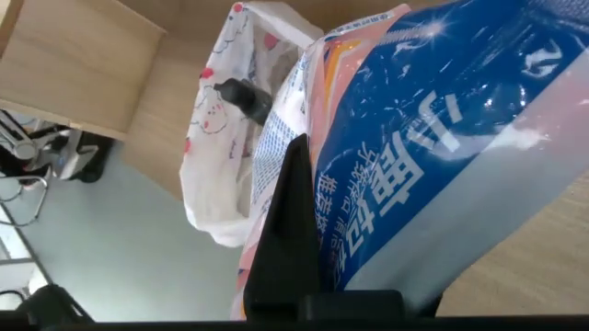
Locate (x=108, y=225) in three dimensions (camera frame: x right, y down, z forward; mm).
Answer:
(-1239, 426, 1993)

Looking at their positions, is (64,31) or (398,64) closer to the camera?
(398,64)

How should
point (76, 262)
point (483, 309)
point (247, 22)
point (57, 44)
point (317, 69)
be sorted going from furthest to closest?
point (76, 262) > point (57, 44) > point (247, 22) > point (483, 309) > point (317, 69)

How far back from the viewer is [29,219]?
251.8cm

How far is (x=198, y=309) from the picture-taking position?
147.5 cm

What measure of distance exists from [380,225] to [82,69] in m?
0.754

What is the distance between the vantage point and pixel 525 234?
30.6 cm

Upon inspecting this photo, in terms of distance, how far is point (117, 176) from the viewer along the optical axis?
206.8 cm

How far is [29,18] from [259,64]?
436 millimetres

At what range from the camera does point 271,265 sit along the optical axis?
7.5 centimetres

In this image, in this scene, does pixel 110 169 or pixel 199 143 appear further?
pixel 110 169

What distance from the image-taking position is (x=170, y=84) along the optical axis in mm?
679

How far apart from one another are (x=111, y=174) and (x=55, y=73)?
173.3 cm

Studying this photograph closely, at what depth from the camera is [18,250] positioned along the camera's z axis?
245.0 cm

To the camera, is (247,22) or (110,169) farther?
(110,169)

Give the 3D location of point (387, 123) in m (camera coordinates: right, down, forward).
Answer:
(0.021, -0.009, 0.068)

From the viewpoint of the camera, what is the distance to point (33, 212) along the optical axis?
2.514 meters

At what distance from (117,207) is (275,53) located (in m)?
1.958

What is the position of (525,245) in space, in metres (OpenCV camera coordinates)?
(0.235, 0.086, 0.305)

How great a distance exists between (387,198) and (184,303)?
1.723m

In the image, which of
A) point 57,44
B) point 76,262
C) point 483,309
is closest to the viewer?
point 483,309

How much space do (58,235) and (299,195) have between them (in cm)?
288.2

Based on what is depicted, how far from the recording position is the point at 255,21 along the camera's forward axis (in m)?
0.415
